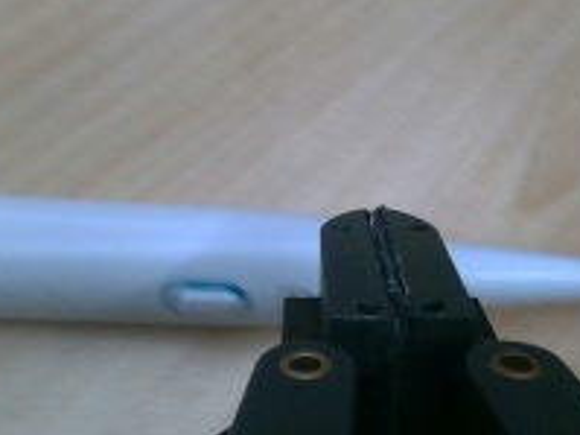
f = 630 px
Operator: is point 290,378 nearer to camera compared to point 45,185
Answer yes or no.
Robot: Yes.
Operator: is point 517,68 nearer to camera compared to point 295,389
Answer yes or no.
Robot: No.
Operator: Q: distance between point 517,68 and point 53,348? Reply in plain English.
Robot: The actual distance between point 517,68 and point 53,348 is close to 0.138 meters.
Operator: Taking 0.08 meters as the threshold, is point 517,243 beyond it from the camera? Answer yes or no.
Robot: Yes.
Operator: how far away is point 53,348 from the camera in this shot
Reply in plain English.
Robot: Point 53,348 sits 0.134 meters from the camera.
